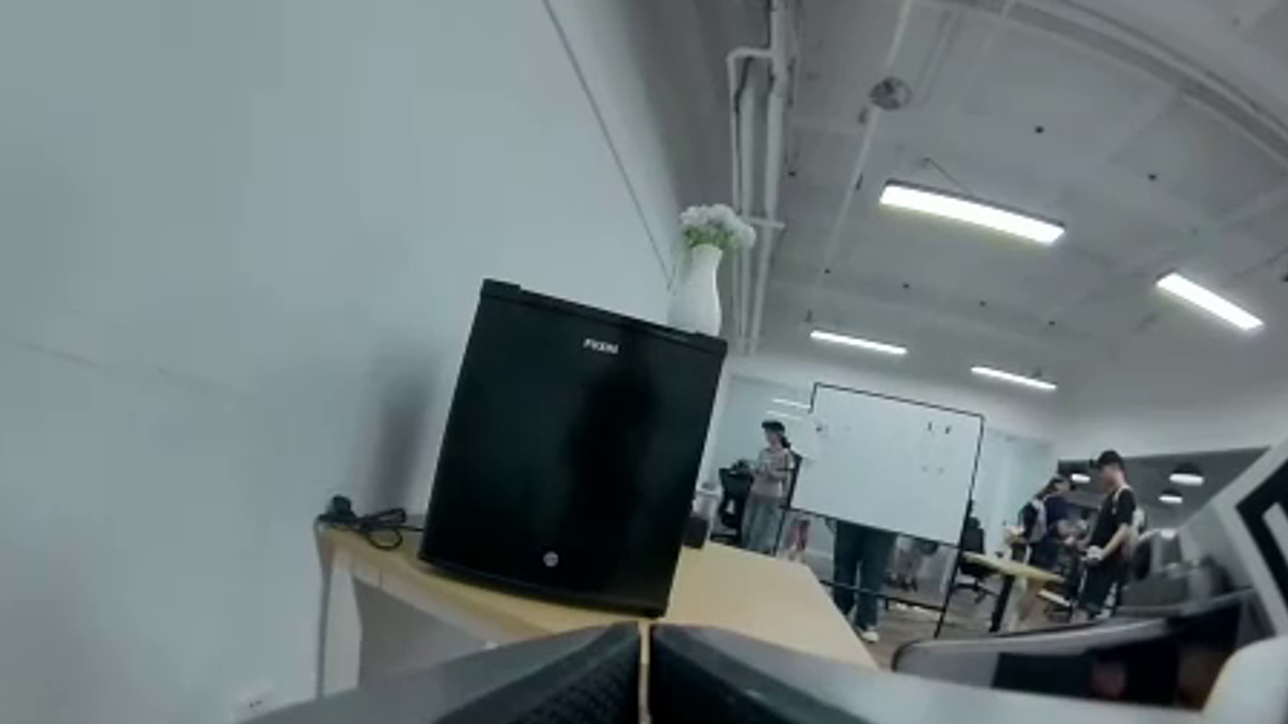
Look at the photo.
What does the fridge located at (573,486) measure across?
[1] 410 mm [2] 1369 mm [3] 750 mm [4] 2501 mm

1

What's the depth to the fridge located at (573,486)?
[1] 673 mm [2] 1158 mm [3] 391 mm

1

